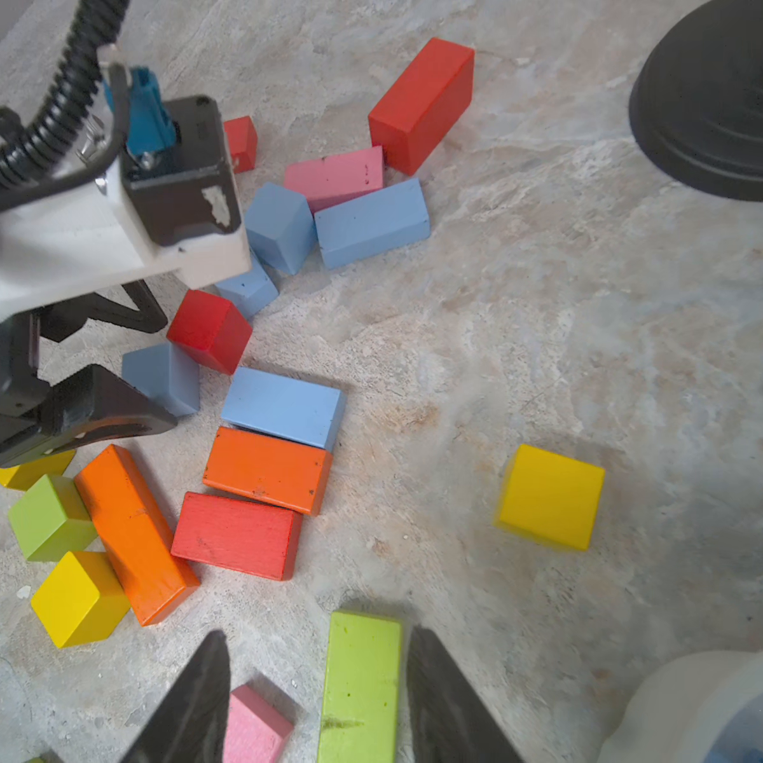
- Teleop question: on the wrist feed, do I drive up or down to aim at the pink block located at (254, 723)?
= down
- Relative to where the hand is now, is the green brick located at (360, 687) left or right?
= right
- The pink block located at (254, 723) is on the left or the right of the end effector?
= left
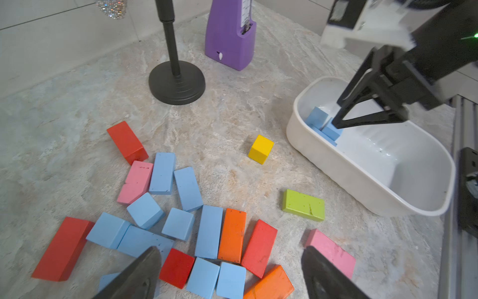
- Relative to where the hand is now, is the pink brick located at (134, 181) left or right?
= left
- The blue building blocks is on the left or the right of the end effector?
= left
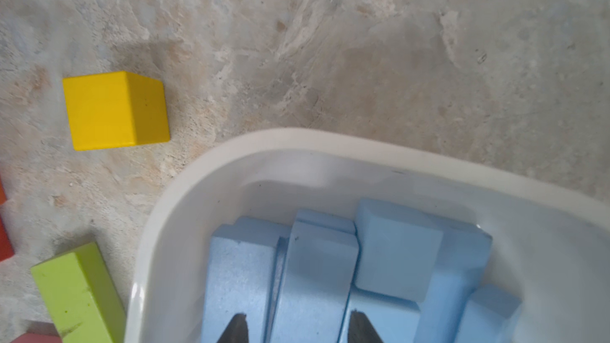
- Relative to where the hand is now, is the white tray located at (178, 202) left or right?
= left
